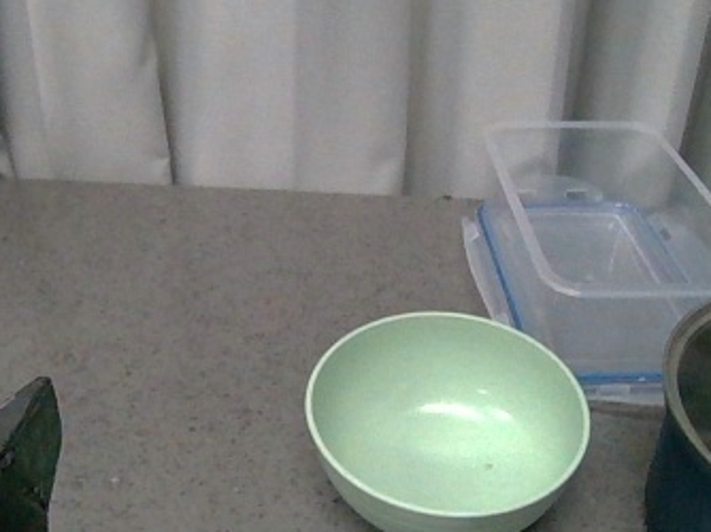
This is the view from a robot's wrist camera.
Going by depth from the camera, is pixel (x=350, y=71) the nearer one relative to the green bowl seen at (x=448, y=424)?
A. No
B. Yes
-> A
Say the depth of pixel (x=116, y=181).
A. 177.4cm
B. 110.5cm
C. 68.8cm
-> C
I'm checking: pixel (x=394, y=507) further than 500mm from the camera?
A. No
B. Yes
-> A
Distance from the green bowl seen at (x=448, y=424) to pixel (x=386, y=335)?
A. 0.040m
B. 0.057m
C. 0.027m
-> B
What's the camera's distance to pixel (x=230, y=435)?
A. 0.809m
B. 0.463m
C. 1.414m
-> B
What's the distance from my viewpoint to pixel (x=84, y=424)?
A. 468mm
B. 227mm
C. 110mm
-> A
